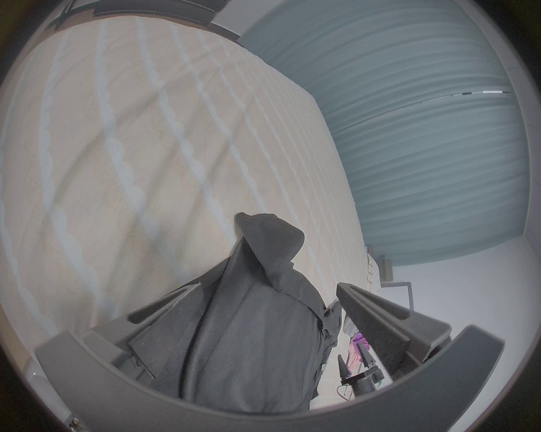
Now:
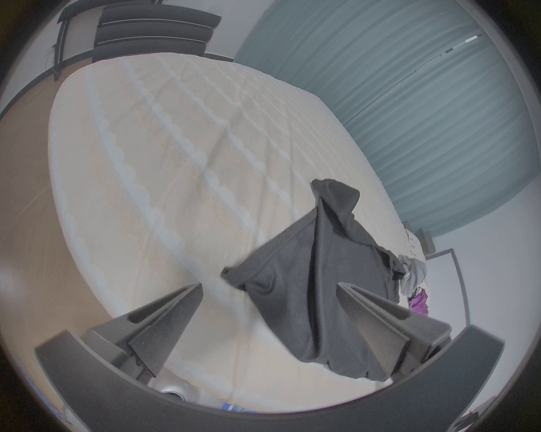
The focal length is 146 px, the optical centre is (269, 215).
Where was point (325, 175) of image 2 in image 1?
[270, 201]
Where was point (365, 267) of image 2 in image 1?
[293, 325]
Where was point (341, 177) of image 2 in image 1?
[300, 201]
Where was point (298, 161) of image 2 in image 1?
[225, 179]
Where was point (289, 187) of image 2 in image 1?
[183, 228]
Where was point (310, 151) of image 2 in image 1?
[260, 163]
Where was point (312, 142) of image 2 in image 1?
[272, 149]
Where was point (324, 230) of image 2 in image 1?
[224, 301]
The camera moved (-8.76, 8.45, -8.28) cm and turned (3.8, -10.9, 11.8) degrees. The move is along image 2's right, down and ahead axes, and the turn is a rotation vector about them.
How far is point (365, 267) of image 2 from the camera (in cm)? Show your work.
Same point in image 1: (293, 325)
Lens distortion: too large to triangulate
Depth ≈ 28.4 cm
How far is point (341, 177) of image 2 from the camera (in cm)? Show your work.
Same point in image 1: (300, 201)
Lens distortion: too large to triangulate
Depth ≈ 40.3 cm
